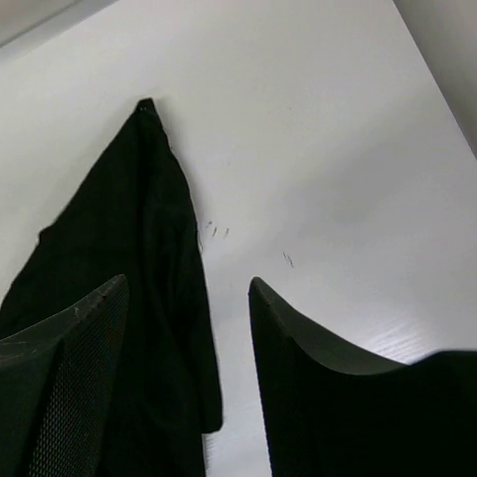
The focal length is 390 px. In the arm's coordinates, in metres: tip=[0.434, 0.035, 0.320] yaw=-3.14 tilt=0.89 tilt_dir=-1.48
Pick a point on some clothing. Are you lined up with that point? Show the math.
Clothing: at (145, 220)
Where the gripper would land if it went straight down: (229, 257)
Offset right in the image ≈ -0.090 m
Offset up in the image ≈ 0.041 m
Image right, in the arm's axes = (cos(yaw), sin(yaw)) = (cos(-3.14), sin(-3.14)) = (-1.000, -0.002)
Image up, in the arm's axes = (-sin(yaw), cos(yaw)) = (0.002, -1.000)
Move = offset right × image right + offset up × image up = -0.090 × (-1.000, -0.002) + 0.041 × (0.002, -1.000) = (0.090, -0.041) m
Goal = tip + move = (0.434, 0.035) + (0.090, -0.041) = (0.524, -0.006) m
Length of the move = √(0.090² + (-0.041)²) = 0.099 m
Lined up (within 0.02 m)? 0.099 ≥ 0.02, so no
